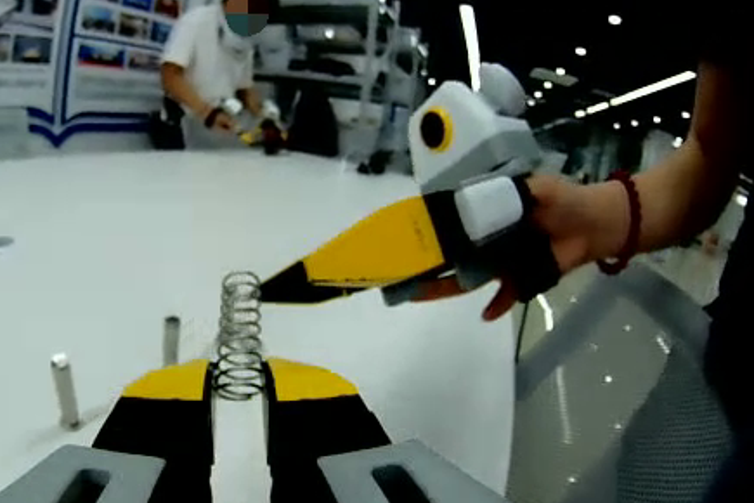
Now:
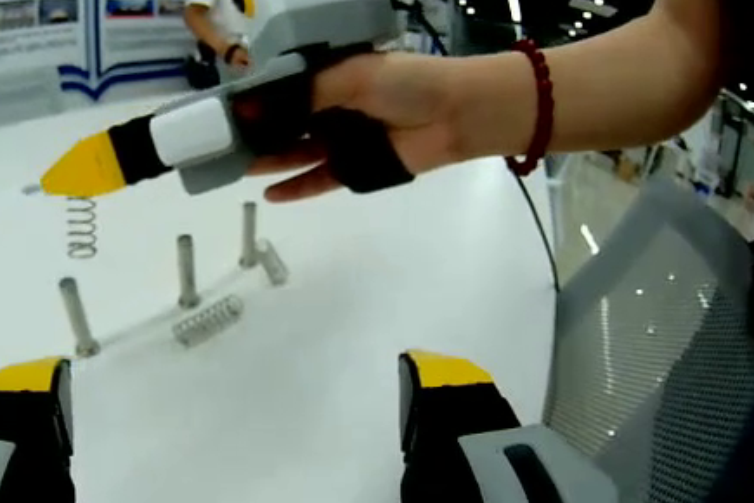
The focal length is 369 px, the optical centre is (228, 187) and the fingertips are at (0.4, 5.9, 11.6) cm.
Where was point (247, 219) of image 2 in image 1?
[225, 303]
